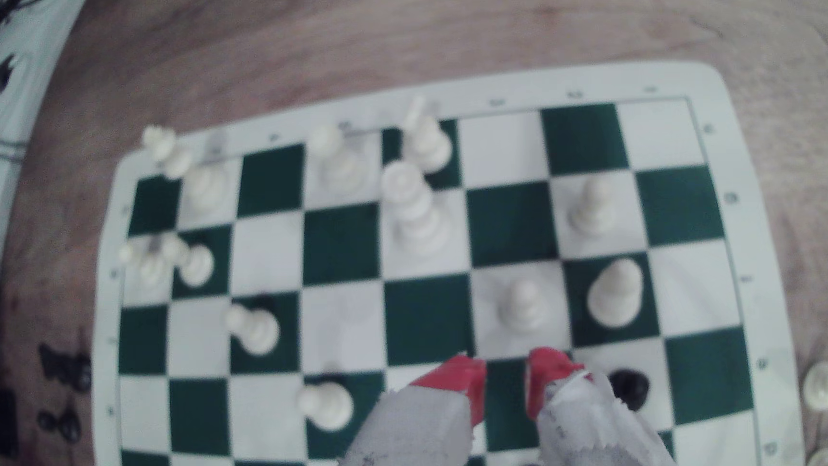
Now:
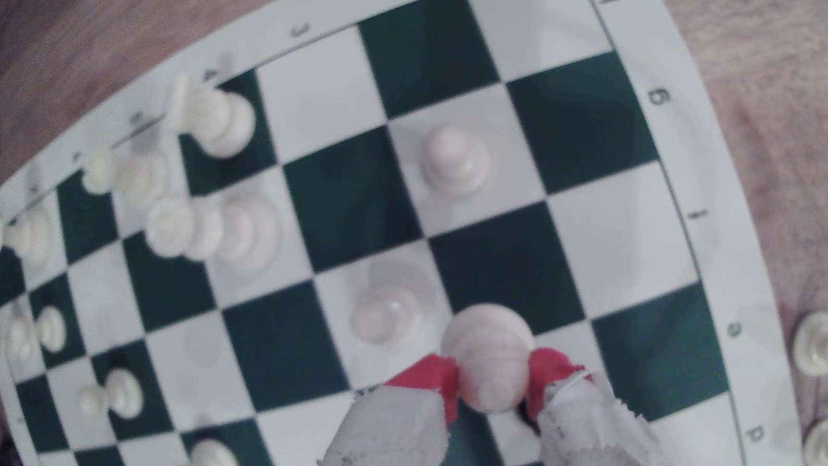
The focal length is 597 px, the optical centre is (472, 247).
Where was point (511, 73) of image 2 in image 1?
[638, 165]
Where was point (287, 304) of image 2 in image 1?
[442, 288]
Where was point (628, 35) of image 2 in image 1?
[717, 156]
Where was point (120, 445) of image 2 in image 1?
[231, 378]
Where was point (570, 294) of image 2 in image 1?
[652, 317]
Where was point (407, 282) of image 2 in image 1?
[540, 289]
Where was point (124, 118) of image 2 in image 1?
[332, 123]
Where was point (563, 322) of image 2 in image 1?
[644, 335]
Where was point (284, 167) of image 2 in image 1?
[467, 191]
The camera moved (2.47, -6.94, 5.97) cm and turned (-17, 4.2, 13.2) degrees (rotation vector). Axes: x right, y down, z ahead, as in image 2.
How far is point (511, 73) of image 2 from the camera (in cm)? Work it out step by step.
Match in image 1: (638, 165)
Lens distortion: too large to triangulate
Depth by eye ≈ 17.4 cm
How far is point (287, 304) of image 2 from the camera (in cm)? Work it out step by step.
Match in image 1: (442, 288)
Lens distortion: too large to triangulate
Depth by eye ≈ 17.8 cm
